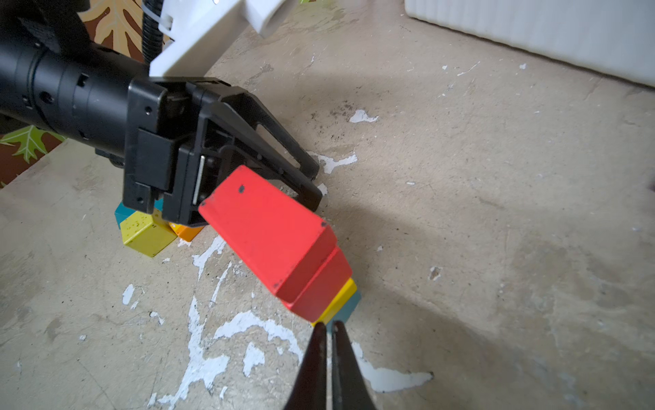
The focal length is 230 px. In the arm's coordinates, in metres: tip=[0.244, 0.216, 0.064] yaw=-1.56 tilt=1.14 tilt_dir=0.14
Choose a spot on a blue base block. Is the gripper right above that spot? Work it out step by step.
Blue base block: pixel (347, 308)
Going straight down, the gripper lands at: (349, 352)
Offset right in the image ≈ 0.003 m
Offset up in the image ≈ 0.019 m
Image right, in the arm's axes = (cos(yaw), sin(yaw)) = (cos(-1.56), sin(-1.56)) = (0.011, -1.000)
Image up, in the arm's axes = (-sin(yaw), cos(yaw)) = (1.000, 0.011)
Move = offset right * image right + offset up * image up = 0.003 * (0.011, -1.000) + 0.019 * (1.000, 0.011) = (0.019, -0.003) m
Target = tip + move = (0.244, 0.216) + (0.019, -0.003) = (0.263, 0.213) m
Length of the move = sqrt(0.019^2 + (-0.003)^2) = 0.019 m
Lined up (within 0.02 m)? 0.019 < 0.02, so yes
